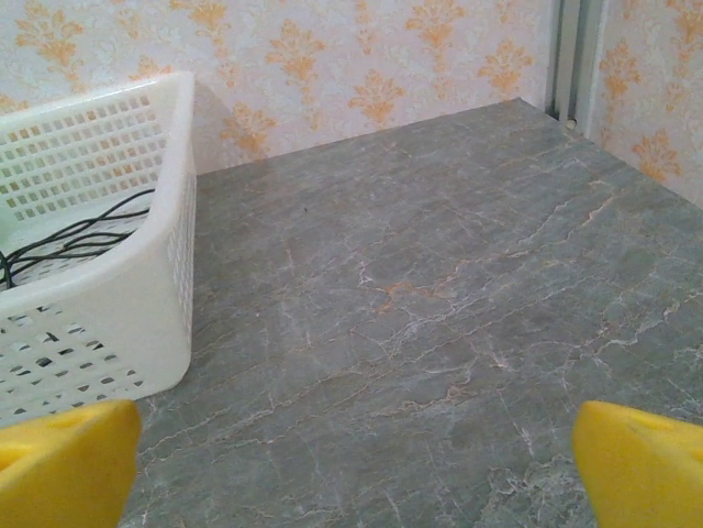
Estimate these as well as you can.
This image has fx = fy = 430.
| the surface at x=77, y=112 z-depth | 40 centimeters. |
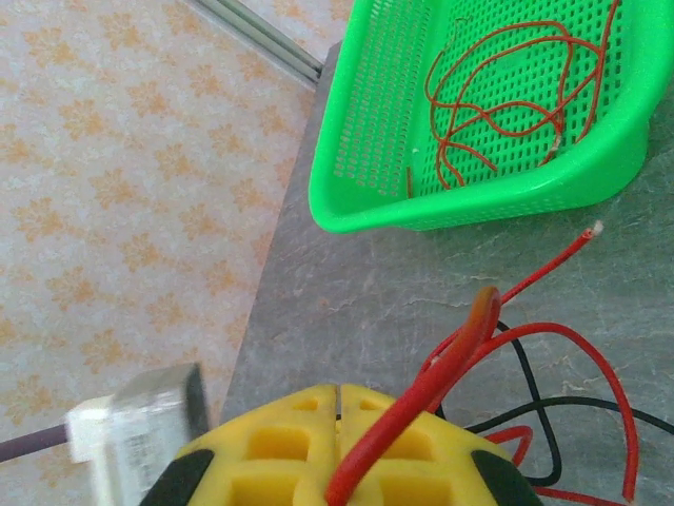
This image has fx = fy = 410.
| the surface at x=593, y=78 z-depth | 29 centimeters. |
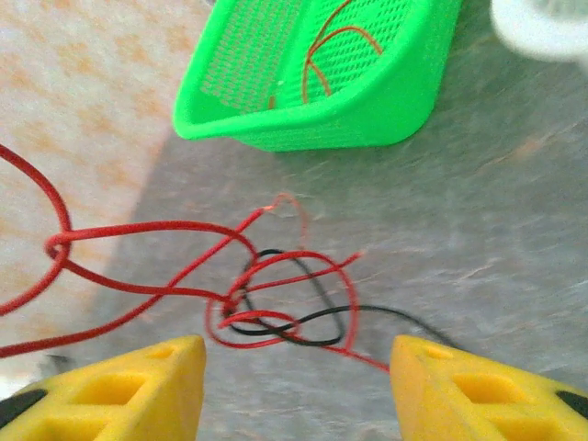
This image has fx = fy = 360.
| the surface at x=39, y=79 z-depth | 54 centimeters. |
